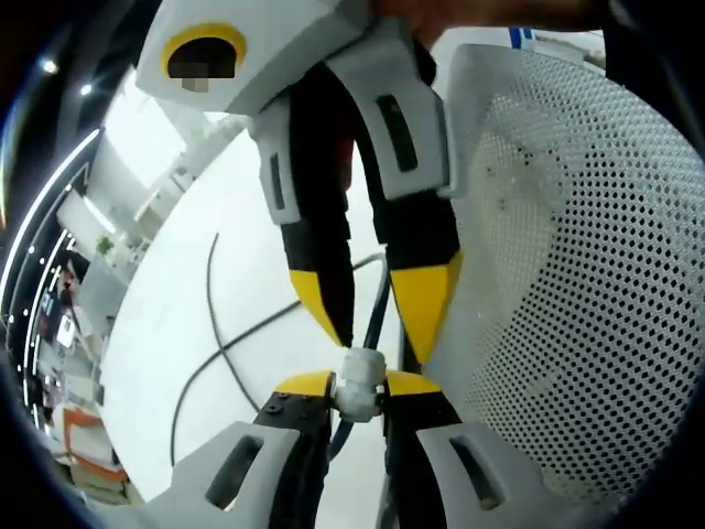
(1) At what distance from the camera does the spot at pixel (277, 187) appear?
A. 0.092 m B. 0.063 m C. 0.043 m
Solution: A
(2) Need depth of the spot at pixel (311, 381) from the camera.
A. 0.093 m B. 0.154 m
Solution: A
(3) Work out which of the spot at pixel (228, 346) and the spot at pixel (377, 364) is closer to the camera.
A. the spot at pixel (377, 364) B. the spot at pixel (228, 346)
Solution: A
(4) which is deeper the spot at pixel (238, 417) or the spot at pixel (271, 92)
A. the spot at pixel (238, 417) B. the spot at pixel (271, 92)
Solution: A
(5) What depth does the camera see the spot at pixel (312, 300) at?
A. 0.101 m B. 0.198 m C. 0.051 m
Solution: A
